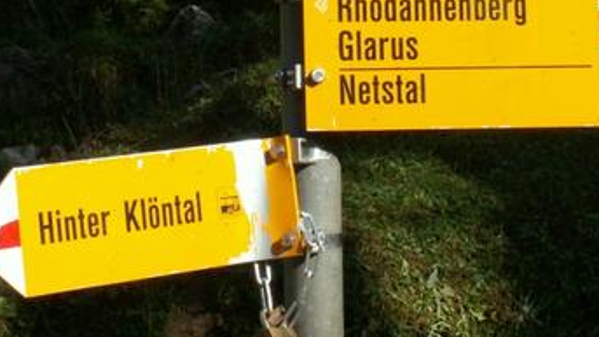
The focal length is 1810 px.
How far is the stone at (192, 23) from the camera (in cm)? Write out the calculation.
Opposite edges: (167, 26), (216, 26)
Real size ≈ 16.2 cm
Apparent size = 216 − 167 = 49 px
Distance = focal length × real size / apparent size = 1810 × 16.2 / 49 = 598.4 cm
